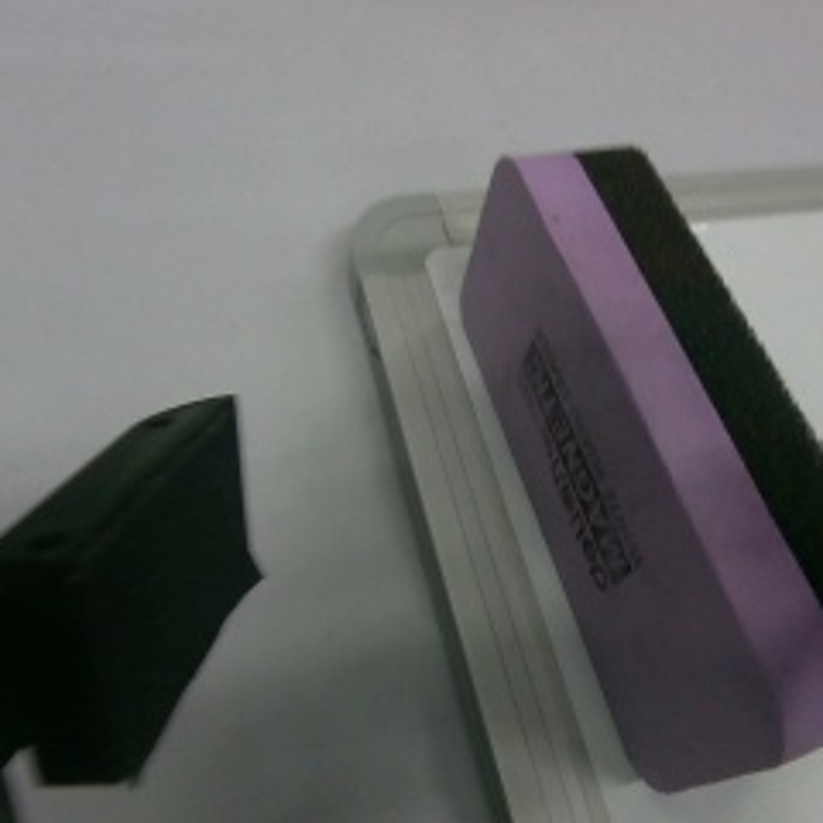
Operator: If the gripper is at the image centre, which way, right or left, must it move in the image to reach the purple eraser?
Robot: right
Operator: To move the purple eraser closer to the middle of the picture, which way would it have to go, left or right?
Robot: left
